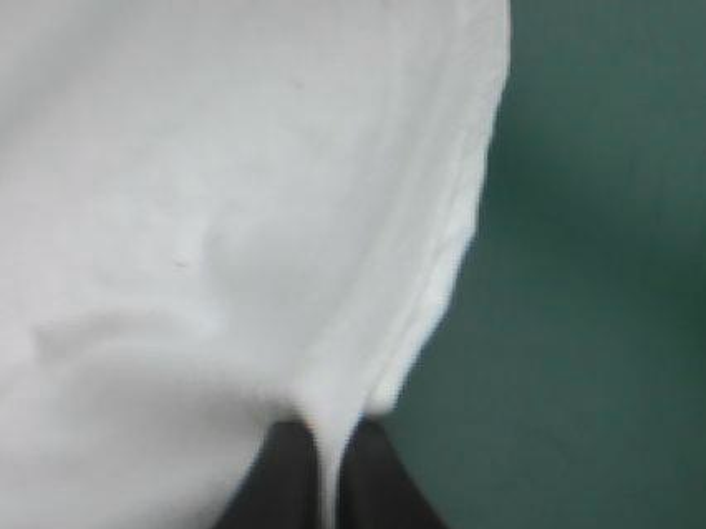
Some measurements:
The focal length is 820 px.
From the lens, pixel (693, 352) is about 13.6 in away.
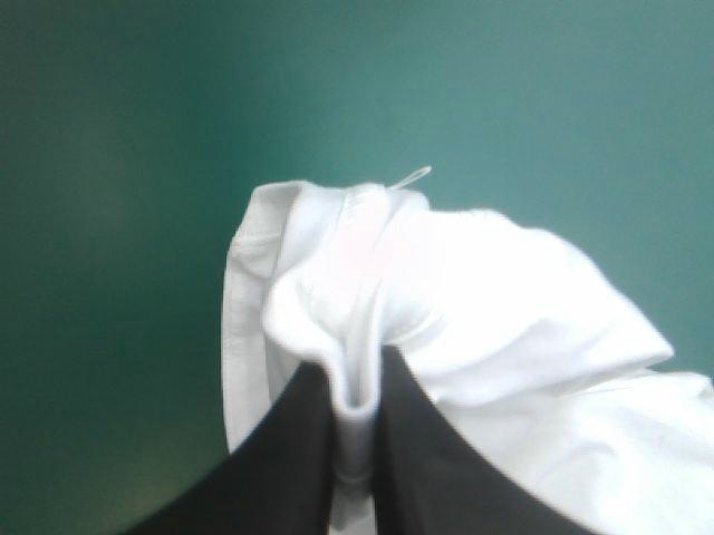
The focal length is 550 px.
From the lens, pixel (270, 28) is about 11.3 in away.
